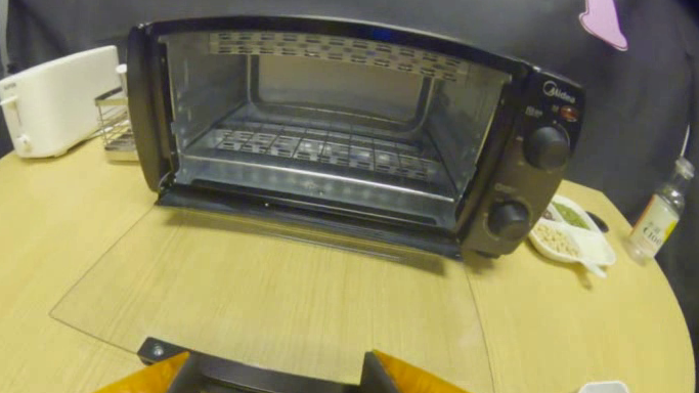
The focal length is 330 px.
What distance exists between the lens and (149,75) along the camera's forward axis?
0.676 feet

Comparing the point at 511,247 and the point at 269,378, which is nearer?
the point at 269,378

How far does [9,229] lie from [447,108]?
0.505 m

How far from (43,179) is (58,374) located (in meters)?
0.341

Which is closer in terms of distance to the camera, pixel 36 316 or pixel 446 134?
pixel 36 316

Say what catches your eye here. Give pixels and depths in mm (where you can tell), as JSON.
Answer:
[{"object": "wire rack", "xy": [326, 151]}, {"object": "small bottle", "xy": [659, 213]}, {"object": "snack tray", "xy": [572, 233]}, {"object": "white toaster", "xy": [55, 100], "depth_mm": 302}]

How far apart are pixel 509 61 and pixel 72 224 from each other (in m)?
0.407

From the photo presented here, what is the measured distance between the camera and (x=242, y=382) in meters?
0.128

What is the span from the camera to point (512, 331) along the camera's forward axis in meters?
0.225

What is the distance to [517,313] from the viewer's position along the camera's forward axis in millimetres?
244

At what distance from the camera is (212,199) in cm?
26.5

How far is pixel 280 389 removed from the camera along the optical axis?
0.130 meters

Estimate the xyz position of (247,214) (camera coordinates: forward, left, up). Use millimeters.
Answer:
(264, 84, -16)

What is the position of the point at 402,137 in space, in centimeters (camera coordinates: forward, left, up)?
(41.0, -6.9, 8.6)

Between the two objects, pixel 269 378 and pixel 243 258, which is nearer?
pixel 269 378

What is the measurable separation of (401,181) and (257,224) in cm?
13.8

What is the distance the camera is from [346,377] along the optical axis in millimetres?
169

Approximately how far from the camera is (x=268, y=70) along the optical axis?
0.420 meters
